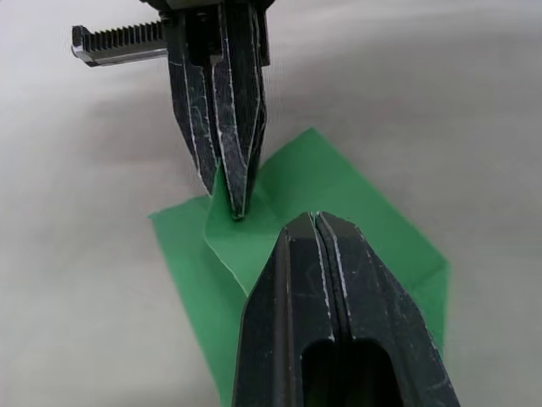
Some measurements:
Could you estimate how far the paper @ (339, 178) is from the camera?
Approx. 14.0 centimetres.
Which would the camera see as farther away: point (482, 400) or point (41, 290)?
Point (41, 290).
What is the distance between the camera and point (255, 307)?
Approx. 6.5 centimetres.
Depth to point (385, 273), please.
Approx. 7.0 centimetres.
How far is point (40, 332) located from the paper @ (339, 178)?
Approx. 11.3 centimetres.
